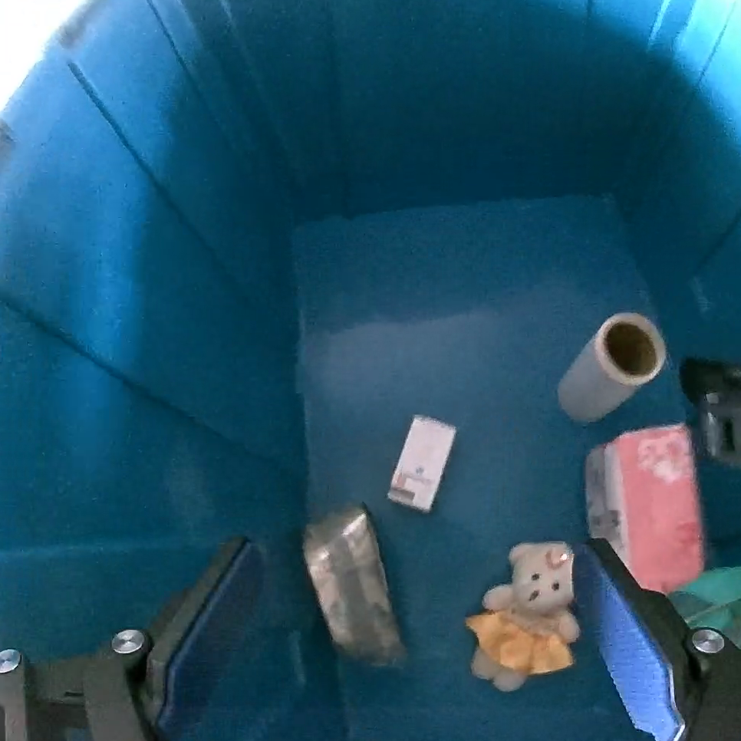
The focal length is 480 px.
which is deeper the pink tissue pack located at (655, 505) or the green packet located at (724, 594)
Looks like the pink tissue pack.

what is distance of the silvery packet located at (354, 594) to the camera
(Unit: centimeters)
Depth: 27.8 cm.

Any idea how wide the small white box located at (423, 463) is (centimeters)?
Around 3.2 cm across.

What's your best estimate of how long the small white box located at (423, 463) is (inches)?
About 2.5 in, I think.

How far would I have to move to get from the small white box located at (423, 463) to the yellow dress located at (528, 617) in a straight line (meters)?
Roughly 0.130 m.

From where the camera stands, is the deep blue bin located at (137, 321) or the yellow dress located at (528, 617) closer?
Going with the deep blue bin.

